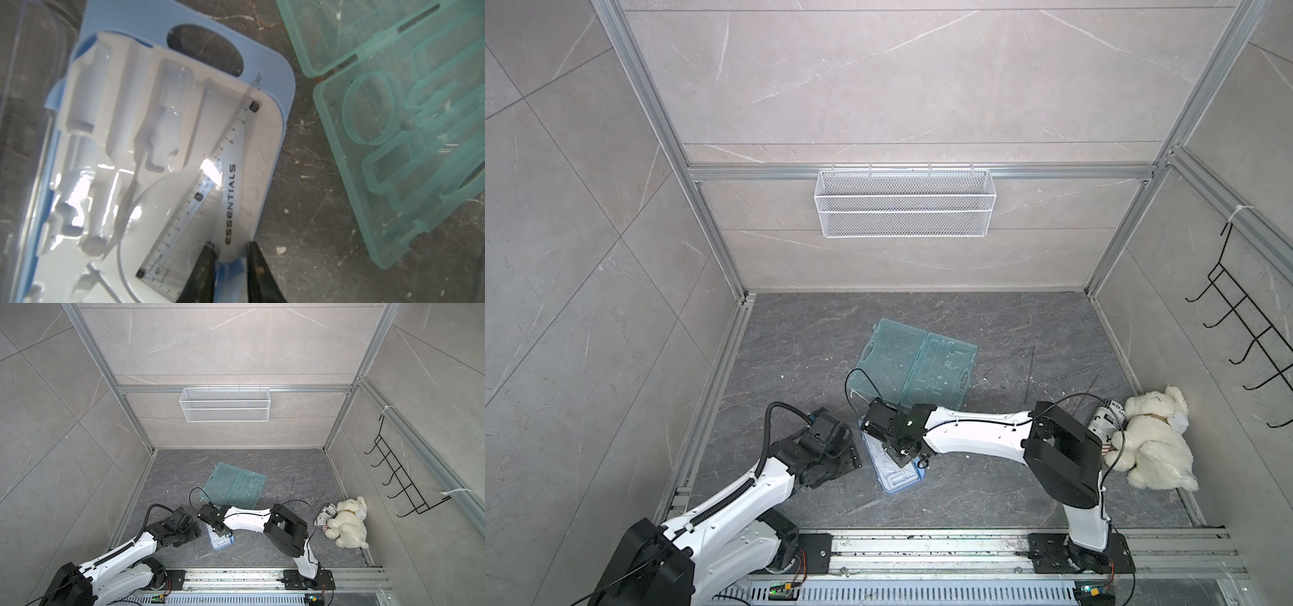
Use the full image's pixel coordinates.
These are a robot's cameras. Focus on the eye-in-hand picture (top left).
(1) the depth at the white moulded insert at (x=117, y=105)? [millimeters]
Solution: 72 millimeters
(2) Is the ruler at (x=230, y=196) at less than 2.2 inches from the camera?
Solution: no
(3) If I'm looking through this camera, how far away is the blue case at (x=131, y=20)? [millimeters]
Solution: 73 millimeters
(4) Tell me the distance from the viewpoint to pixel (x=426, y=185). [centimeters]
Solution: 14.7 centimeters
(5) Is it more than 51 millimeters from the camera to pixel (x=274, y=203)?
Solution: yes
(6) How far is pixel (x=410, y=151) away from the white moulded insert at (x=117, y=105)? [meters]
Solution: 0.205 meters
